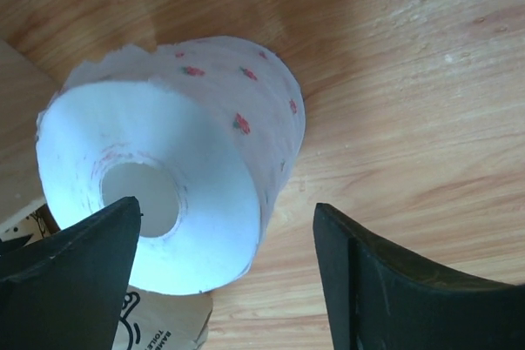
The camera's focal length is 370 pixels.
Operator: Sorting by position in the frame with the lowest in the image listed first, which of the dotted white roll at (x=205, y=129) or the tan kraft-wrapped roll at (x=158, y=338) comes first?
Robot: The tan kraft-wrapped roll
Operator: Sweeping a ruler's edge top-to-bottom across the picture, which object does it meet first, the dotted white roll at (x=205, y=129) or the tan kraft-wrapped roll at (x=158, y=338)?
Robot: The dotted white roll
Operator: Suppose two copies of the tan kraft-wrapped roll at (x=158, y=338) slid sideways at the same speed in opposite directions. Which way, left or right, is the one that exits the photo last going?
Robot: Right
